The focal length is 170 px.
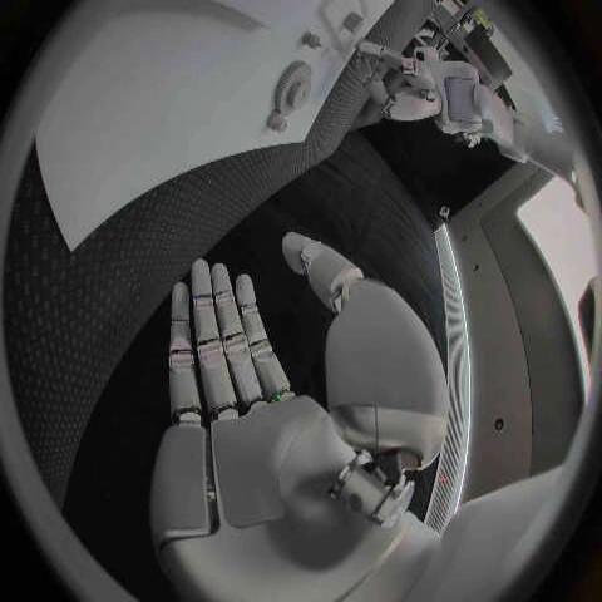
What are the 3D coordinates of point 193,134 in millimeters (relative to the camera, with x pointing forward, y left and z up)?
(97, 84, 108)

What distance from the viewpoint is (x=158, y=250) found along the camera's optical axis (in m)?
0.141

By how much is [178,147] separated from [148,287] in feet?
0.433

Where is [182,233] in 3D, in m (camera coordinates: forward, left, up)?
(0.167, 0.134, 0.063)

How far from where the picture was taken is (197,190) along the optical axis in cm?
14.8

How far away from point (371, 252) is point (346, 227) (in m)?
0.266

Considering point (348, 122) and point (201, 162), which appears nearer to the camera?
point (201, 162)

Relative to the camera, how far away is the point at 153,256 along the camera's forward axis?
0.138 metres

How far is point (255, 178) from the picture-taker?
248mm

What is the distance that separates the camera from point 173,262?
0.590 feet

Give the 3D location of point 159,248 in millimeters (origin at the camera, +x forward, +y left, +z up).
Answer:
(142, 146, 44)

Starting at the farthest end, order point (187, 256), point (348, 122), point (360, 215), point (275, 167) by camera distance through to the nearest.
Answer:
point (360, 215), point (348, 122), point (275, 167), point (187, 256)

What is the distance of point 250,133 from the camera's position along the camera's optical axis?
156 millimetres

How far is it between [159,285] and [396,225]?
6.632 feet

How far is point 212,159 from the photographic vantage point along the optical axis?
0.136 m

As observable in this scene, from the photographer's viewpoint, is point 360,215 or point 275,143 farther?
point 360,215

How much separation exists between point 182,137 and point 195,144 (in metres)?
0.017

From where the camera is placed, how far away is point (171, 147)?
0.282 feet

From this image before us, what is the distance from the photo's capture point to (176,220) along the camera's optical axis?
0.144 m

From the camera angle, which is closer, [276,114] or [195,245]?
[276,114]

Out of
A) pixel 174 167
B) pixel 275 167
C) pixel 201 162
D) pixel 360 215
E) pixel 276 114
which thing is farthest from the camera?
pixel 360 215

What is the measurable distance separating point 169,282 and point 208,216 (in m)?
0.091

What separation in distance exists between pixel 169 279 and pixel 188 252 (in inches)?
1.54
